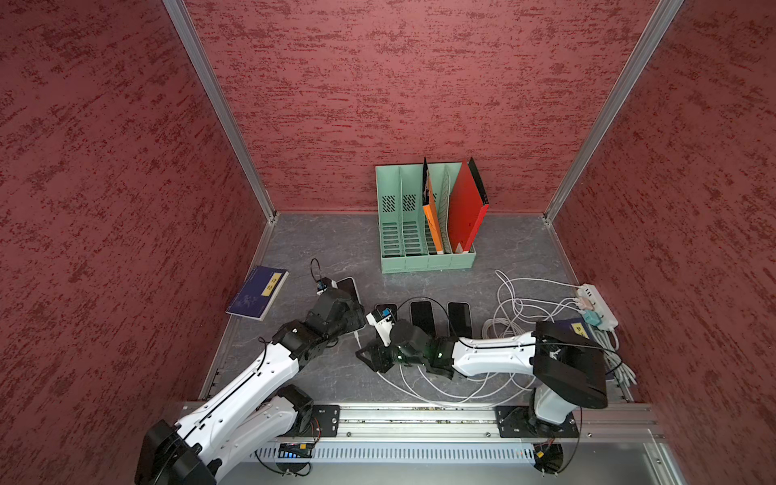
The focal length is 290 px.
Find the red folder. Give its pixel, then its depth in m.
(466, 220), 0.914 m
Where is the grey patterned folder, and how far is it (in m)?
(445, 182), 1.049 m
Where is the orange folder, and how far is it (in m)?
(428, 204), 0.829 m
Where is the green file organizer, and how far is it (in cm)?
(407, 245), 112.8 cm
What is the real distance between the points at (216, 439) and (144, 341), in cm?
38.9
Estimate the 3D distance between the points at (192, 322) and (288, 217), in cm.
54.2
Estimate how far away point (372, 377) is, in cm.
82.4
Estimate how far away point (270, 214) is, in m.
1.251
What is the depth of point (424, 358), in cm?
62.8
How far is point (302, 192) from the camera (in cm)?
119.3
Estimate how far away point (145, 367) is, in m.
0.654
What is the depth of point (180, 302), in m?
0.759
